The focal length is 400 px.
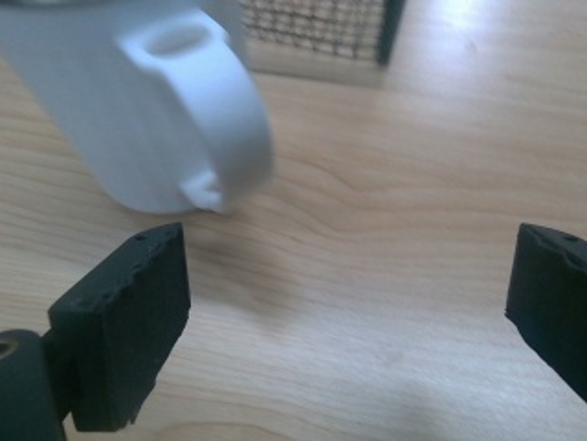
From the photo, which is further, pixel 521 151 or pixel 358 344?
pixel 521 151

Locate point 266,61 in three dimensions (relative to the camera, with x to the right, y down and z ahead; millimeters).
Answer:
(-17, -101, 255)

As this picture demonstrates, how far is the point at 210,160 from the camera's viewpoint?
0.363 ft

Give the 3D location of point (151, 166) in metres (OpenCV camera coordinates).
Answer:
(-0.055, -0.021, 0.157)

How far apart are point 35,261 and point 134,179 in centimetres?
6.2

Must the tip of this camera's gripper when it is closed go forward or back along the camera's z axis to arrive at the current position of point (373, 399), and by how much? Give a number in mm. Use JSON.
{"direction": "forward", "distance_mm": 27}

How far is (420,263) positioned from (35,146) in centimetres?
21.0

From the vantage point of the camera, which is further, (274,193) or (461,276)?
(274,193)

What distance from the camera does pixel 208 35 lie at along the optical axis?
0.113 metres

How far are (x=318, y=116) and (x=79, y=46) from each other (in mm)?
132

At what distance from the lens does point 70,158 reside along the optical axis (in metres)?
0.215

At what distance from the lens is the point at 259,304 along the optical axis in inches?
6.36

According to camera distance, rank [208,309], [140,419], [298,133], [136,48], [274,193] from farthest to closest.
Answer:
[298,133] > [274,193] > [208,309] > [140,419] > [136,48]

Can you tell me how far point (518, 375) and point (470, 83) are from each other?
167mm

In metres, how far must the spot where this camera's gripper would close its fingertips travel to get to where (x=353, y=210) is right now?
0.075

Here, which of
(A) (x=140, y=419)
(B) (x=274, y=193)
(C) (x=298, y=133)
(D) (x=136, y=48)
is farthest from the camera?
(C) (x=298, y=133)

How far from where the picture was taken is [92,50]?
11.4cm

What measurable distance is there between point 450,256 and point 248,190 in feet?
0.307

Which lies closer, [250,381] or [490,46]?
[250,381]

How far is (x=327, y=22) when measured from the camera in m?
0.276

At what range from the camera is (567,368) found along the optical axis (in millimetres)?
71

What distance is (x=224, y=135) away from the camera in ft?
0.354

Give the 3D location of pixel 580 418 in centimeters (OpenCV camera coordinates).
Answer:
(9.8, 6.8, 13.1)

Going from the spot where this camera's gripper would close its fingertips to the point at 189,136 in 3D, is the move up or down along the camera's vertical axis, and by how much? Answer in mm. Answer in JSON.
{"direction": "up", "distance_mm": 36}

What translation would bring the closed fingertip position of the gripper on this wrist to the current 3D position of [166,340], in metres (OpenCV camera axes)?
(-0.040, 0.017, -0.032)

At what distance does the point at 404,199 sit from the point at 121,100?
0.409ft

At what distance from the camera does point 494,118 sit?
21.3cm
